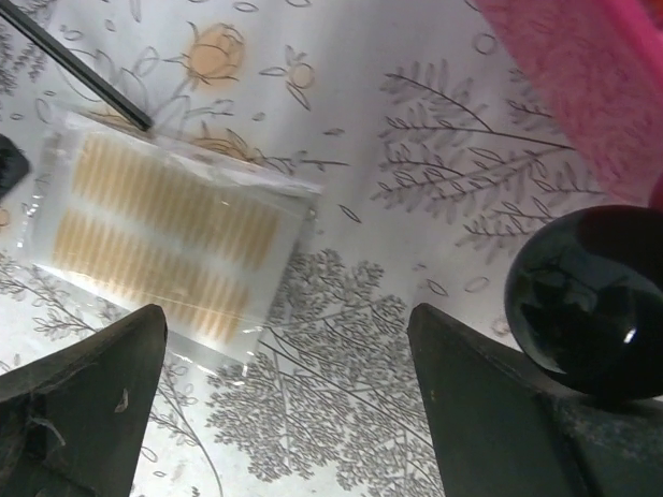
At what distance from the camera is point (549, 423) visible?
71mm

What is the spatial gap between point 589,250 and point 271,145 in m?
0.101

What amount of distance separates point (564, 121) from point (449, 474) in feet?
0.325

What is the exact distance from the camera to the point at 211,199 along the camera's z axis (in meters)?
0.157

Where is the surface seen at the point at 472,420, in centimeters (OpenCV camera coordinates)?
(3.0, 3.6, 10.0)

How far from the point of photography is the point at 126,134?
0.156 metres

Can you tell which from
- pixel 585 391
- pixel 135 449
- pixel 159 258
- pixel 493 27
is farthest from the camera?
pixel 159 258

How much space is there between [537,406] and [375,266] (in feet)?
0.276

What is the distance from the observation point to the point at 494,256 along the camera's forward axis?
151 mm

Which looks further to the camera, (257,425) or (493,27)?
(257,425)

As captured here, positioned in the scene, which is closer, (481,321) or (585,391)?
(585,391)

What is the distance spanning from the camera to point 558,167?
0.146 metres

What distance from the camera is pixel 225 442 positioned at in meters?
0.169

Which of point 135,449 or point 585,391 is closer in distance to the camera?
point 585,391

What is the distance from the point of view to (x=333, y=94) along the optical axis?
5.85 inches

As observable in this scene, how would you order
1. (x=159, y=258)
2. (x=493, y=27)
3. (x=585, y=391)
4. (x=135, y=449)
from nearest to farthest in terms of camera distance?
(x=585, y=391)
(x=135, y=449)
(x=493, y=27)
(x=159, y=258)

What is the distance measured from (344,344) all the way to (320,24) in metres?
0.104

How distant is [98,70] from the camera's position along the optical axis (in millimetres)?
154

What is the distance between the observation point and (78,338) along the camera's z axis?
0.169 meters

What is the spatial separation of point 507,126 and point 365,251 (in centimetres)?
5.7

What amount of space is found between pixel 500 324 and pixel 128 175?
5.32 inches

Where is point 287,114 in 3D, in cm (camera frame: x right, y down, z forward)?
(-1.5, -4.4, 15.1)

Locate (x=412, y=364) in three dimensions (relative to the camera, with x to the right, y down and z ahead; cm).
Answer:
(2.7, 3.9, 15.8)
